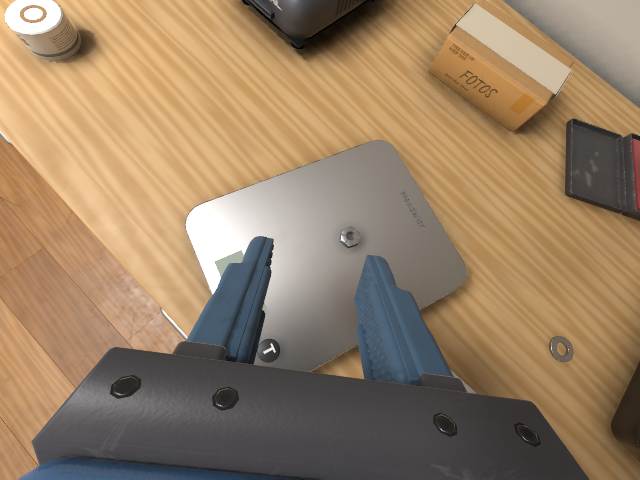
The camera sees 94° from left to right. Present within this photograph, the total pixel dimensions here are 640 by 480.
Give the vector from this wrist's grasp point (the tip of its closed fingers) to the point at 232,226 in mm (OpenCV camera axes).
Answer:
(-75, -27, 107)

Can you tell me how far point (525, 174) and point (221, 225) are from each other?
0.342m

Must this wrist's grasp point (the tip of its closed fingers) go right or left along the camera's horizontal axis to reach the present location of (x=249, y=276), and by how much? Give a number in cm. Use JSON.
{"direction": "left", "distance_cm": 2.4}

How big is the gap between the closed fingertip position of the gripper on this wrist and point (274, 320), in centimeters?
10.9

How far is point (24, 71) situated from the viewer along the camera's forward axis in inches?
11.58

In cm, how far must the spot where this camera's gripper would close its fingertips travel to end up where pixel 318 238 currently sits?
11.6

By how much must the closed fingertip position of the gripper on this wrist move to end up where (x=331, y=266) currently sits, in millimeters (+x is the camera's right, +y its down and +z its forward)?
(12, 8, 109)

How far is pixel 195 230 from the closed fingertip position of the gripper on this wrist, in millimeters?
148

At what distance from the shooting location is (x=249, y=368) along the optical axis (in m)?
0.062

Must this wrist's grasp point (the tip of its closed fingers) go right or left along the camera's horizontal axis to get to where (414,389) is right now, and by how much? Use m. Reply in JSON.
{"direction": "right", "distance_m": 0.023}

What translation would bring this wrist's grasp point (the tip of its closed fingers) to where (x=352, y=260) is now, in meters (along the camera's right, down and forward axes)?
(0.031, 0.003, 0.114)

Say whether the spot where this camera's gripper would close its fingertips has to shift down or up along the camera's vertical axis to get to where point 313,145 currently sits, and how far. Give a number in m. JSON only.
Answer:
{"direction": "up", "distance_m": 0.116}

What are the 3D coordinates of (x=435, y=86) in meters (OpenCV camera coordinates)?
(0.142, -0.189, 0.364)

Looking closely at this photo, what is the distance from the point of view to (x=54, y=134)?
0.280 m

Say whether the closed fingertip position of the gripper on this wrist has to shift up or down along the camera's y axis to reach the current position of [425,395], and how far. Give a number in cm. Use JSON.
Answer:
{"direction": "down", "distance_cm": 1.8}

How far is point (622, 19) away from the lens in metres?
0.373

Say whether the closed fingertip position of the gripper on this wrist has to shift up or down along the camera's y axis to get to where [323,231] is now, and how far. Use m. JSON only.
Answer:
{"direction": "up", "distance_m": 0.023}

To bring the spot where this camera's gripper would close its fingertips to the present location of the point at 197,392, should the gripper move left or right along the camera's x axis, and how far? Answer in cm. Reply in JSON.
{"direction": "left", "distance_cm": 2.1}

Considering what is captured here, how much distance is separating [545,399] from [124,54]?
0.542 metres

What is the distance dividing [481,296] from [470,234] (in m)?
0.064
